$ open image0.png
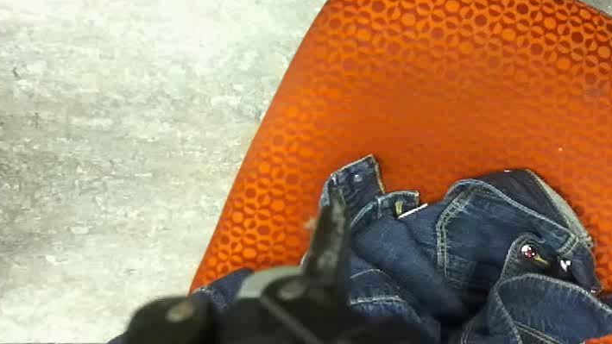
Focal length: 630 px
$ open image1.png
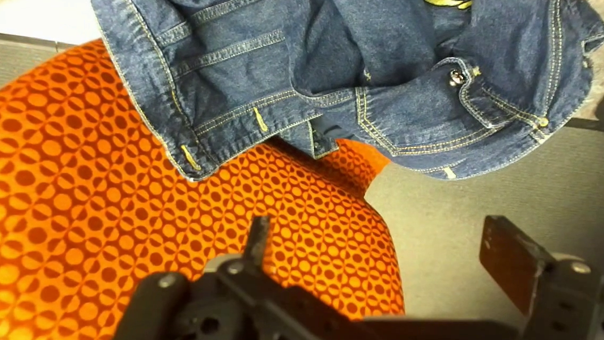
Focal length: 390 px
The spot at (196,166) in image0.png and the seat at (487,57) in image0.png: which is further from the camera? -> the spot at (196,166) in image0.png
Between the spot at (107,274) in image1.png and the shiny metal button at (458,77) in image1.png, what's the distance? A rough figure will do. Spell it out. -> four hundred twelve millimetres
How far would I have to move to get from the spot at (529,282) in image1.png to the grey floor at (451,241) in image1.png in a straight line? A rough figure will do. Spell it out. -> one thousand six hundred seventy-five millimetres
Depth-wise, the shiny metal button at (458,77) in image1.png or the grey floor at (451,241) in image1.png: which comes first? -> the shiny metal button
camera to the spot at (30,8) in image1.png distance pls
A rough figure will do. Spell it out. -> one thousand one hundred fifty-seven millimetres
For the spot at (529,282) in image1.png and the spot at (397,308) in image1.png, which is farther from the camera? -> the spot at (397,308) in image1.png
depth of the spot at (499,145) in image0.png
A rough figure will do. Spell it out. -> six hundred four millimetres
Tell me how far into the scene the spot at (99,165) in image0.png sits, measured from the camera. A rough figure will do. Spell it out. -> one thousand three hundred eleven millimetres
